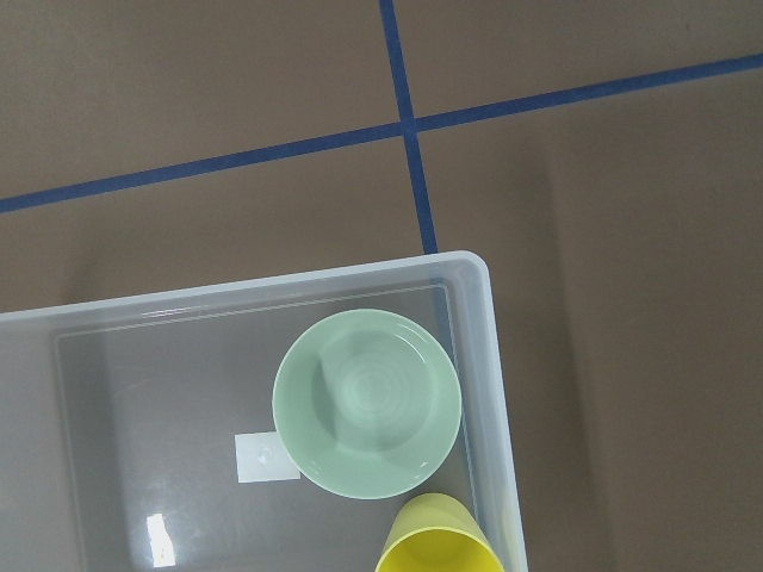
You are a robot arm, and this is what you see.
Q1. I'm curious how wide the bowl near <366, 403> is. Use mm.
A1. 127 millimetres.

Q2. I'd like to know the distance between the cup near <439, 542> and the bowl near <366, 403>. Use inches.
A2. 4.1 inches.

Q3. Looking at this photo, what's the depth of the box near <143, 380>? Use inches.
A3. 15.8 inches.

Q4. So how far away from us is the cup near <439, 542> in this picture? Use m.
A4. 0.371 metres.

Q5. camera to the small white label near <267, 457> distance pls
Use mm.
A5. 397 millimetres.

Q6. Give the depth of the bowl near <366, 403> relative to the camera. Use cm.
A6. 38.8 centimetres.

